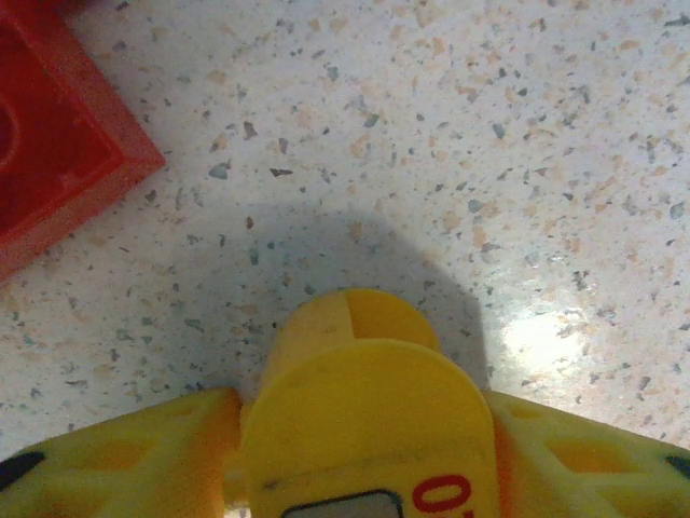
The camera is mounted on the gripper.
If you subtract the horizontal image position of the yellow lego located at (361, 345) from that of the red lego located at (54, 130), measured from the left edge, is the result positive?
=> no
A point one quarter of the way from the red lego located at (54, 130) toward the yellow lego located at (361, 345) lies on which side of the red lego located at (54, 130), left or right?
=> right
